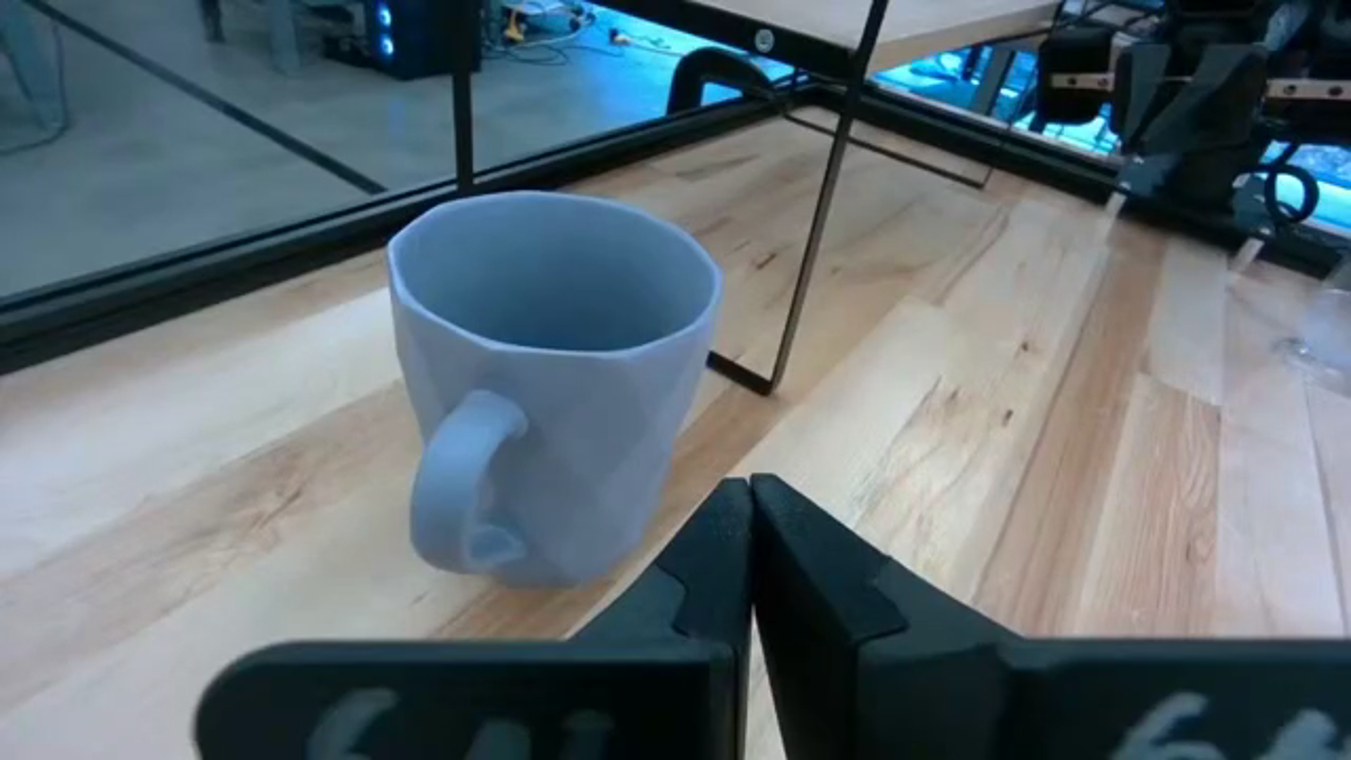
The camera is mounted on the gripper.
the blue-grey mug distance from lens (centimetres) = 15
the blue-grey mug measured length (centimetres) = 12
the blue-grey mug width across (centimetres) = 7
